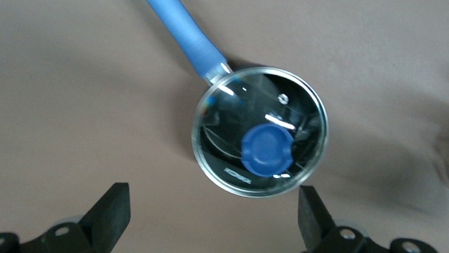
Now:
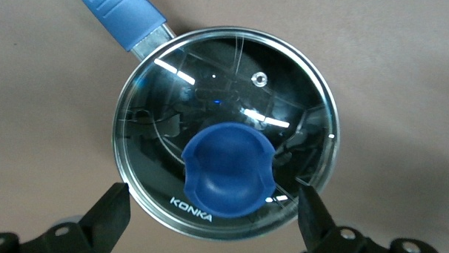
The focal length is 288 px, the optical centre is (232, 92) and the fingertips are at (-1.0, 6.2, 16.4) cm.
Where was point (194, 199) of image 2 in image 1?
[247, 165]
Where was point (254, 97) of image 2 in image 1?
[279, 109]
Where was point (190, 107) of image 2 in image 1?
[240, 115]
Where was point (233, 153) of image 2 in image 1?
[269, 140]
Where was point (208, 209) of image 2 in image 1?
[254, 172]
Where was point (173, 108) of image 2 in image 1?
[230, 115]
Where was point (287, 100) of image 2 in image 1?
[297, 111]
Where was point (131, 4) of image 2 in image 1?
[209, 51]
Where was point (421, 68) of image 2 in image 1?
[384, 90]
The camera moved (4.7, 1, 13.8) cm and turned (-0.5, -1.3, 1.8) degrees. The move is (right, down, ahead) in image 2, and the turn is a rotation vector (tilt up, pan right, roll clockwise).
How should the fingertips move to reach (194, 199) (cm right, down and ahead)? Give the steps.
Match in image 1: (247, 165)
Lens distortion: small
Corrected for the turn = (247, 165) rotated by (0.5, 1.3, -1.8) degrees = (256, 162)
Disparity in x = 256 − 194 = 62 px
Pixels from centre = 256 − 232 = 24 px
Depth = (focal length × move right − pixels from centre × move ahead) ÷ disparity = (288 × 4.7 − 24 × 13.8) ÷ 62 = (1353.6 − 331.2) ÷ 62 = 1022.4 ÷ 62 = 16.5 cm
Right of the camera = (x − centre x) × depth ÷ focal length = (194 − 232) × 16.5 ÷ 288 = -2.2 cm
Down from the camera = (y − centre y) × depth ÷ focal length = (199 − 92) × 16.5 ÷ 288 = 6.1 cm
Offset = (right, down, depth) − fingertips = (-2.2, 6.1, 16.5) − (-1.0, 6.2, 16.4) = (-1.2, -0.1, 0.1) cm
Would closing now pinch that exact spot? yes
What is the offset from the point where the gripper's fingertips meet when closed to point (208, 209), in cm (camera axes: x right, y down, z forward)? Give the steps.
Match in image 1: (254, 172)
Lens distortion: small
Corrected for the turn = (254, 172) rotated by (0.5, 1.3, -1.8) degrees = (263, 169)
Disparity in x = 263 − 208 = 55 px
Pixels from centre = 263 − 232 = 31 px
Depth = (focal length × move right − pixels from centre × move ahead) ÷ disparity = (288 × 4.7 − 31 × 13.8) ÷ 55 = (1353.6 − 427.8) ÷ 55 = 925.8 ÷ 55 = 16.8 cm
Right of the camera = (x − centre x) × depth ÷ focal length = (208 − 232) × 16.8 ÷ 288 = -1.4 cm
Down from the camera = (y − centre y) × depth ÷ focal length = (209 − 92) × 16.8 ÷ 288 = 6.8 cm
Offset = (right, down, depth) − fingertips = (-1.4, 6.8, 16.8) − (-1.0, 6.2, 16.4) = (-0.4, 0.6, 0.4) cm
Would closing now pinch that exact spot? yes
